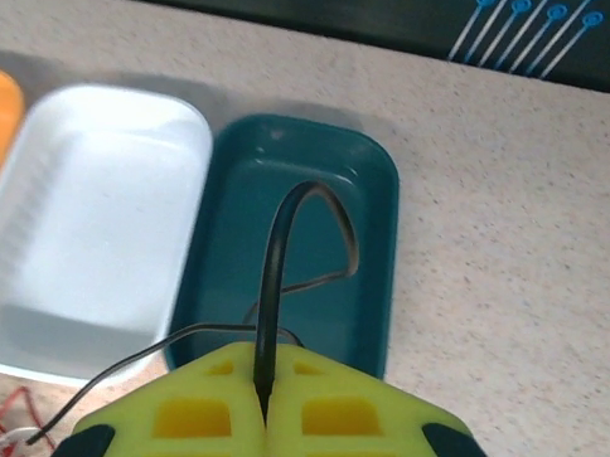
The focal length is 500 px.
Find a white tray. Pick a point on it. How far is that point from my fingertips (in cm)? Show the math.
Where the fingertips would meet: pixel (266, 370), depth ≈ 9.3 cm
White tray: pixel (64, 286), depth ≈ 42.2 cm
Ahead = object depth − fingertip depth = 42.2 − 9.3 = 32.9 cm
Right of the fingertips ≈ -16.8 cm
Down from the fingertips ≈ 5.0 cm
Distance = √(ahead² + right² + down²) = √(32.9² + (-16.8)² + 5.0²) = 37.3 cm
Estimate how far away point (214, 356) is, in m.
0.08
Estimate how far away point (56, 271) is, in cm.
42.7
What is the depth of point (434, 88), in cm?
54.9
